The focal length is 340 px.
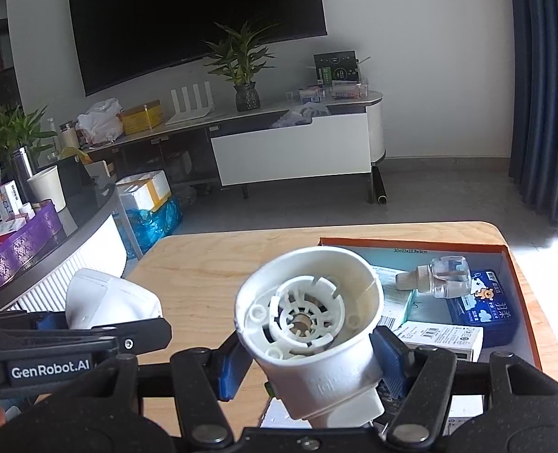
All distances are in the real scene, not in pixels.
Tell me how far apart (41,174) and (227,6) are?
1089mm

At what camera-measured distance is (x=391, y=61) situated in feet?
4.381

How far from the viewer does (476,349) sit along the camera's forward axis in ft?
0.701

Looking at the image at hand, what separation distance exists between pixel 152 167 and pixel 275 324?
5.003ft

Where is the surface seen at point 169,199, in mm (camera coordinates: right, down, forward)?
(-473, -118, 1438)

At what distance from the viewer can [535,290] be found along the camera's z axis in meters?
0.765

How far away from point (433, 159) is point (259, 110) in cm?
83.5

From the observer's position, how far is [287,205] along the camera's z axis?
1.466 m

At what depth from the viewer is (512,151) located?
1.281 meters

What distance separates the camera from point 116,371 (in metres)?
0.080

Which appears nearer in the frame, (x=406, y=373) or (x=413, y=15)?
(x=406, y=373)

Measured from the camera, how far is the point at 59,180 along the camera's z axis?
0.707 m

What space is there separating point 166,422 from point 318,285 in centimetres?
24.1

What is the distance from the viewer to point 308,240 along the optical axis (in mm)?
495

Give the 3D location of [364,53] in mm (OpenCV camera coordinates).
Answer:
(356, -765, 1344)

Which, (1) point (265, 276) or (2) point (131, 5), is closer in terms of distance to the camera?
(1) point (265, 276)

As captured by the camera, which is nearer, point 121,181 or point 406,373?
point 406,373

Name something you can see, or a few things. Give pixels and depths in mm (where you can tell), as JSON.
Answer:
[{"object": "small white carton", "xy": [441, 336], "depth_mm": 237}, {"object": "blue pack", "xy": [484, 307], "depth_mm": 269}, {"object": "orange-rimmed shallow box", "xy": [522, 287]}, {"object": "clear refill bottle", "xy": [439, 278]}, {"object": "round glass counter", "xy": [77, 223]}]
